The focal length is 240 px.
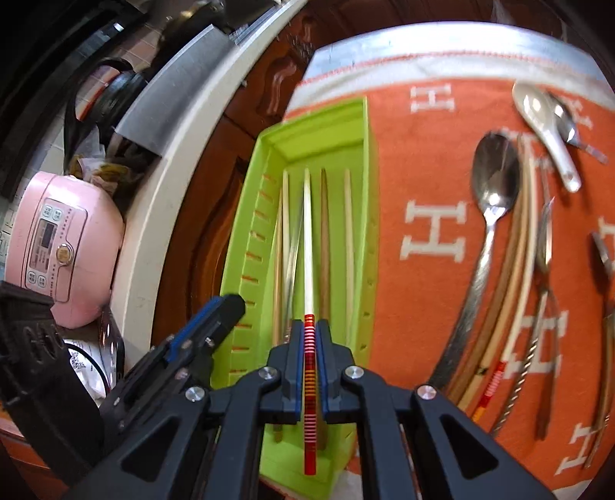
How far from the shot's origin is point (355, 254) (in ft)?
0.57

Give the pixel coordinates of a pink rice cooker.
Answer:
[65,246]

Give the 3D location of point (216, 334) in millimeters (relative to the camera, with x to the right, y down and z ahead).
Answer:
(-53, 40, 125)

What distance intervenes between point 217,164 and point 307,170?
17.1 centimetres

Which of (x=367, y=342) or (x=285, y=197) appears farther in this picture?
(x=285, y=197)

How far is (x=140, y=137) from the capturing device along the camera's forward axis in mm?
227

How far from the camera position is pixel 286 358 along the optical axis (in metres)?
0.09

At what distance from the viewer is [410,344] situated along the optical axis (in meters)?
0.14

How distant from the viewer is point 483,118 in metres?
0.13

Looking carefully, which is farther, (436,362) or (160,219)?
(160,219)

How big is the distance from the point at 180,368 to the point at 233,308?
57 mm

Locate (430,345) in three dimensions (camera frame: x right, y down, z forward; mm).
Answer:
(78, 51, 130)

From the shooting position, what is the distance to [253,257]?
20.4cm

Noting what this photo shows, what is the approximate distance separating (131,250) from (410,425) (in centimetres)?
31.5

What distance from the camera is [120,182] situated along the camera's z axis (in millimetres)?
291

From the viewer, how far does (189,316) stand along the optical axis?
0.944 ft

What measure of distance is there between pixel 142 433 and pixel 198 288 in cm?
28.2

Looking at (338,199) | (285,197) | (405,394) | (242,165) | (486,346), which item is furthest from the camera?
(242,165)
